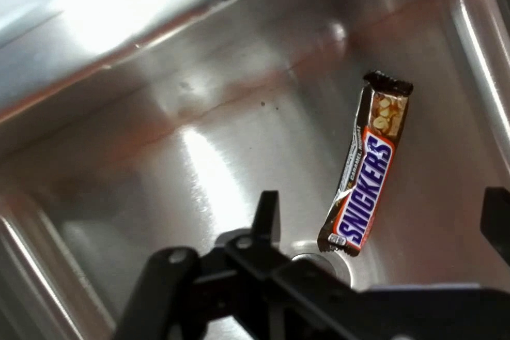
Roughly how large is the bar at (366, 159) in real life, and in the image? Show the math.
Actual span ≈ 12.2 cm
Endpoints: (341, 250), (390, 77)
Span in the image = sqrt((390 - 341)^2 + (250 - 77)^2) = 180 px
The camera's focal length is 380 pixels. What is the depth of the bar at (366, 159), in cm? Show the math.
Depth = focal length * actual span / span in the image = 380 * 12.2 / 180 = 25.8 cm
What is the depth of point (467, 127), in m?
0.253
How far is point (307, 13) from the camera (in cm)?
24.5
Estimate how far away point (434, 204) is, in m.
0.269
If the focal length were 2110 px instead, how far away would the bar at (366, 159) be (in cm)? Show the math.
Depth = focal length * actual span / span in the image = 2110 * 12.2 / 180 = 143.0 cm
